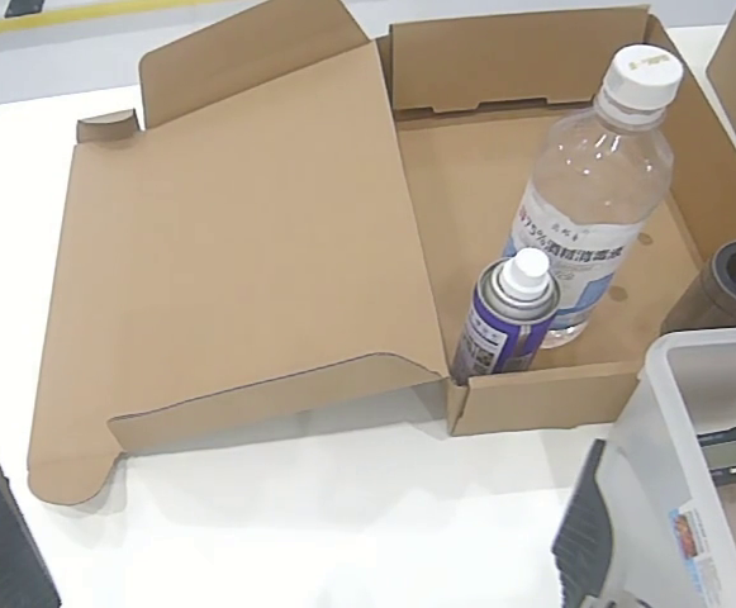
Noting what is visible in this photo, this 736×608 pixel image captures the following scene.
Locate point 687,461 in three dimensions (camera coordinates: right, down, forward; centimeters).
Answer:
(14.3, 7.1, 28.1)

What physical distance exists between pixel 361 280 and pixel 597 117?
0.15 metres

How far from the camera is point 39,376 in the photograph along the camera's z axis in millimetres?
394

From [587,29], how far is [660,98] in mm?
272

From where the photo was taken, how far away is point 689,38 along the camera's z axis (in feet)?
2.07

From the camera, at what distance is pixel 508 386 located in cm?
34.0

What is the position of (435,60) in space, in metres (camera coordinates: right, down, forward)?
(0.052, -0.192, 0.530)

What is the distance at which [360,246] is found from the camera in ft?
1.32

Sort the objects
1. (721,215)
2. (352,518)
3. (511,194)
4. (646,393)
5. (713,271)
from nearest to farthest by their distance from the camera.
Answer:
(646,393) → (352,518) → (713,271) → (721,215) → (511,194)

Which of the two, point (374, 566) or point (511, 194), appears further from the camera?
point (511, 194)

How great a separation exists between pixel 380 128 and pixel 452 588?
0.31 metres

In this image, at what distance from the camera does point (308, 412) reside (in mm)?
391

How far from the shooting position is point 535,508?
1.182ft

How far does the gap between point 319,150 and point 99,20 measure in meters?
2.15

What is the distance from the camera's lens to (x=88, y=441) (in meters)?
0.36

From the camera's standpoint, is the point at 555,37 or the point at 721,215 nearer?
the point at 721,215

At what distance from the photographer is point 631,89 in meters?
0.29

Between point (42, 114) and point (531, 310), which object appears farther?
point (42, 114)

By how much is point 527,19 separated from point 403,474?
37.0cm

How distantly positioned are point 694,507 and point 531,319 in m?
0.12

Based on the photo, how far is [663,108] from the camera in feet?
0.98

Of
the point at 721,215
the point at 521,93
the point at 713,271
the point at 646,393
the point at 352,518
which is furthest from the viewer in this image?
the point at 521,93

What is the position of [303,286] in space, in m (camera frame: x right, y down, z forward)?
(-0.041, -0.010, 0.394)
